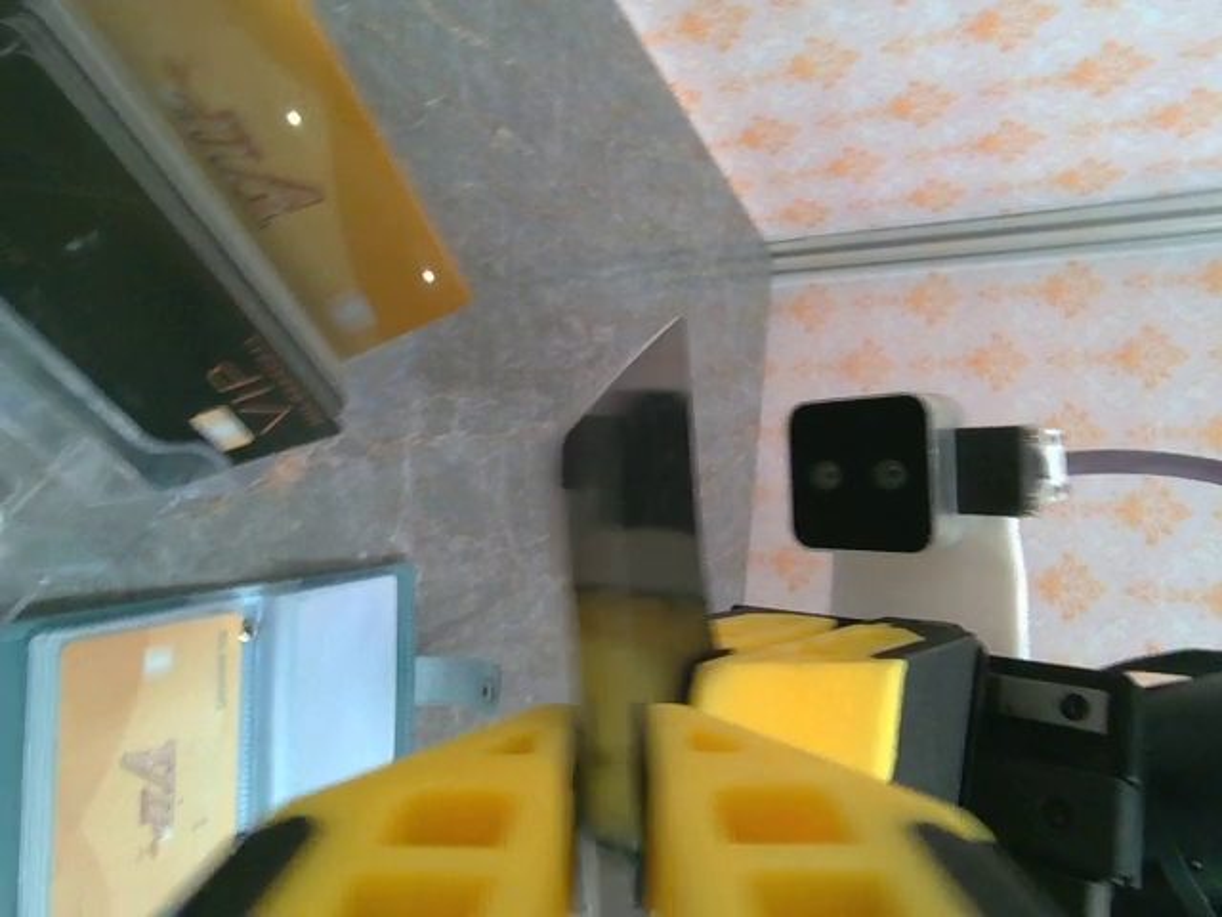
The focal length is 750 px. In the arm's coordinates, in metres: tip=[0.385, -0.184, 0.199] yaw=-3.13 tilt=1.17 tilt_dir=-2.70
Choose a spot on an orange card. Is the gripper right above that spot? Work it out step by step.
Orange card: at (144, 784)
Where the gripper would land: left of the image
Gap right in the image ≈ 0.046 m
Gap up in the image ≈ -0.064 m
Image right, in the arm's axes = (cos(yaw), sin(yaw)) = (cos(-3.13), sin(-3.13)) = (-1.000, -0.012)
Image up, in the arm's axes = (-sin(yaw), cos(yaw)) = (0.012, -1.000)
Move = gap right × image right + gap up × image up = 0.046 × (-1.000, -0.012) + (-0.064) × (0.012, -1.000) = (-0.047, 0.063) m
New position = tip + move = (0.385, -0.184) + (-0.047, 0.063) = (0.338, -0.121) m
Distance to move = √((-0.047)² + 0.063²) = 0.079 m
Lined up (within 0.02 m)? 0.079 ≥ 0.02, so no
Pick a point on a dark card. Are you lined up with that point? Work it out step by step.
Dark card: at (640, 480)
Where the gripper would land: left of the image
Gap right in the image ≈ 0.007 m
Gap up in the image ≈ 0.032 m
Image right, in the arm's axes = (cos(yaw), sin(yaw)) = (cos(-3.13), sin(-3.13)) = (-1.000, -0.012)
Image up, in the arm's axes = (-sin(yaw), cos(yaw)) = (0.012, -1.000)
Move = gap right × image right + gap up × image up = 0.007 × (-1.000, -0.012) + 0.032 × (0.012, -1.000) = (-0.007, -0.032) m
New position = tip + move = (0.385, -0.184) + (-0.007, -0.032) = (0.378, -0.216) m
Distance to move = √((-0.007)² + (-0.032)²) = 0.033 m
Lined up (within 0.02 m)? 0.033 ≥ 0.02, so no
